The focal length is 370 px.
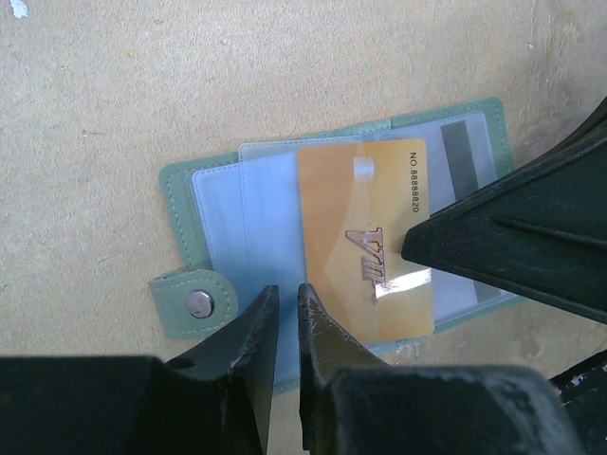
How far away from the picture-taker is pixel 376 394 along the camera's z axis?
3.1cm

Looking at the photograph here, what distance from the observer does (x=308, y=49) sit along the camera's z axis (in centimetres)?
15.5

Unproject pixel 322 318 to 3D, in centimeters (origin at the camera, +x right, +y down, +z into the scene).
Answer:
(0.4, 2.4, 10.2)

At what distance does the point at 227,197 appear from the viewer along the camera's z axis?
0.145 meters

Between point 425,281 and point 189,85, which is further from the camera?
point 425,281

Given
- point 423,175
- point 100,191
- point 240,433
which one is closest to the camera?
point 240,433

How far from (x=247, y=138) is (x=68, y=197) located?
70mm

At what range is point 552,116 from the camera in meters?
0.193

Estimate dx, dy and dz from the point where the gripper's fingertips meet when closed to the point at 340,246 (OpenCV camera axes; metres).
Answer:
(0.022, -0.018, 0.006)

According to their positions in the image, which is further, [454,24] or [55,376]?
[454,24]

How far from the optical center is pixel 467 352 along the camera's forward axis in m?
0.187

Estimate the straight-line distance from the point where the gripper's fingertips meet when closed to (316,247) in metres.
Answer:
0.022

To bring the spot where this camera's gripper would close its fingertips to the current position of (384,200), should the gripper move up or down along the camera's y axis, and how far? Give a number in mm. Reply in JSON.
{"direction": "up", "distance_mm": 38}

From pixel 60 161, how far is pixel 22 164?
0.47 inches

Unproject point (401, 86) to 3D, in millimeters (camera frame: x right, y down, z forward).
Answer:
(43, -66, 168)

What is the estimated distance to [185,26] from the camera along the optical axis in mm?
142

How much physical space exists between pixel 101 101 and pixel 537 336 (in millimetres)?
236

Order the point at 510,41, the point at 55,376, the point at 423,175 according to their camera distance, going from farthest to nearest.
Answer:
the point at 510,41
the point at 423,175
the point at 55,376

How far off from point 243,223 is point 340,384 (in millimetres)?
119

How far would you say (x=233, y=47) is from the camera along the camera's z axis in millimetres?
147

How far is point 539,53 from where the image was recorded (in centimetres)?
18.8

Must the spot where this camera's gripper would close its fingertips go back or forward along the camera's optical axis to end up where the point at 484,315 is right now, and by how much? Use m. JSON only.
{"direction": "forward", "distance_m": 0.040}

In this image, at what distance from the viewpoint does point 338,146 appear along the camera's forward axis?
154mm

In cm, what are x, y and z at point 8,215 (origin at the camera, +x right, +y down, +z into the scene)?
(-10.6, -0.5, 12.9)

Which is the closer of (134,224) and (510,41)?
(134,224)

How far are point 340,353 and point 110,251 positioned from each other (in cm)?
10.3

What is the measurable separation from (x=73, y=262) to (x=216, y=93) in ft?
0.276
